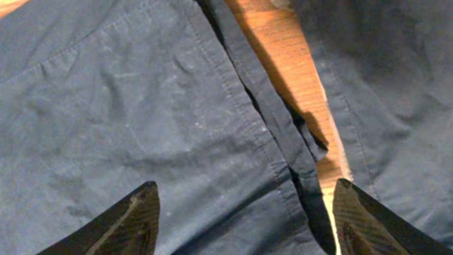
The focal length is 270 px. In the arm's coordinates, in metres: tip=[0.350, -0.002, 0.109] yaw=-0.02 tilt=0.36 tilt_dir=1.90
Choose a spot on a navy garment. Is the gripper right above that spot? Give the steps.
Navy garment: at (407, 14)
Going straight down, the gripper lands at: (265, 133)
Gap right in the image ≈ 0.092 m
Gap up in the image ≈ 0.085 m
Image right, in the arm's axes = (cos(yaw), sin(yaw)) = (cos(-0.02), sin(-0.02)) = (1.000, -0.020)
Image up, in the arm's axes = (-sin(yaw), cos(yaw)) = (0.020, 1.000)
Move = gap right * image right + gap up * image up = 0.092 * (1.000, -0.020) + 0.085 * (0.020, 1.000) = (0.094, 0.083) m
Target = tip + move = (0.350, -0.002) + (0.094, 0.083) = (0.444, 0.081) m
Length of the move = sqrt(0.094^2 + 0.083^2) = 0.125 m
Lined up (within 0.02 m)? 0.125 >= 0.02, so no
